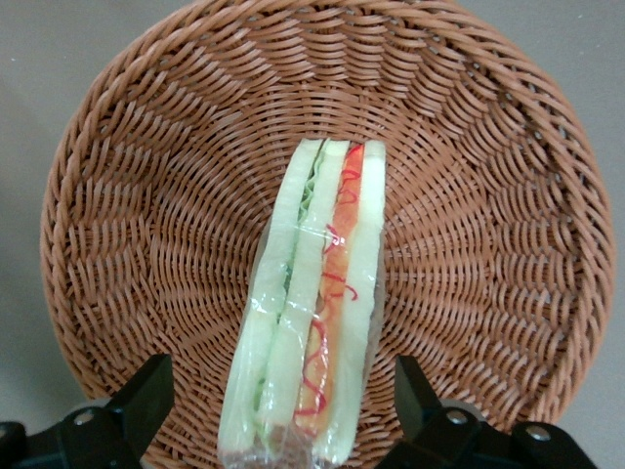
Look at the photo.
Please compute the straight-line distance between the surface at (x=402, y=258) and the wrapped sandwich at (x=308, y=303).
around 4.2 in
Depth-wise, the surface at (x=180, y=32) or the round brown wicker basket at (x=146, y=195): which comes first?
the surface at (x=180, y=32)
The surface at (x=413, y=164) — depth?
around 8.7 in
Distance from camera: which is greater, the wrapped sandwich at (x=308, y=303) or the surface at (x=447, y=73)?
the surface at (x=447, y=73)
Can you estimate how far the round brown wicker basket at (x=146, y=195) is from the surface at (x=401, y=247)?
around 6.3 in
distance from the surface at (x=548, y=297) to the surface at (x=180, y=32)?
around 9.0 in
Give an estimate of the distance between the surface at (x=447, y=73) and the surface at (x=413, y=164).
around 2.0 in
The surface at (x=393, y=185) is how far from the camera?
around 8.8 in
